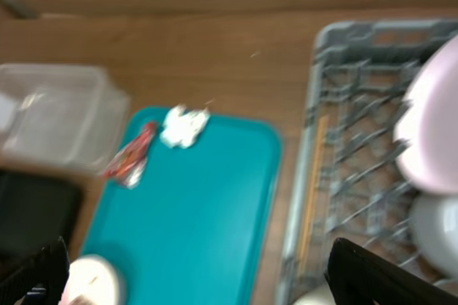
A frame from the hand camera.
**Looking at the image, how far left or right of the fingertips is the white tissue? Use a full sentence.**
Laterally, the white tissue lies away from the gripper tips by 0.026 m to the left.

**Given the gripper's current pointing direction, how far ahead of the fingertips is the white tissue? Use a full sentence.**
Depth-wise, along the approach, the white tissue lies in front of the fingers by 0.389 m.

